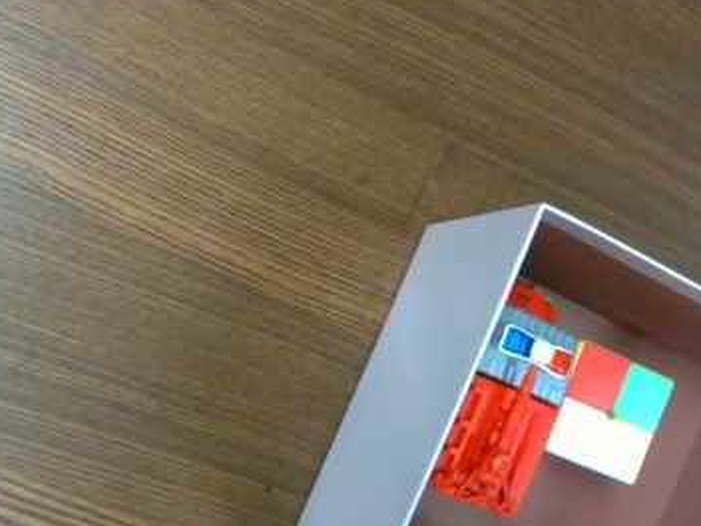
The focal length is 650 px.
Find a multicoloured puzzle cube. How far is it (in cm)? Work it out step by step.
Pixel: (614, 405)
Edge pixels: (587, 468), (628, 362)
Size in the image = √((628 − 587)² + (468 − 362)²) = 114 px
Physical size ≈ 4.8 cm
Distance from the camera = focal length × physical size ÷ size in the image = 650 × 4.8 ÷ 114 = 27.4 cm
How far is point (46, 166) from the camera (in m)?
0.273
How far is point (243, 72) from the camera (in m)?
0.285
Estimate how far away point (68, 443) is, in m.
0.283
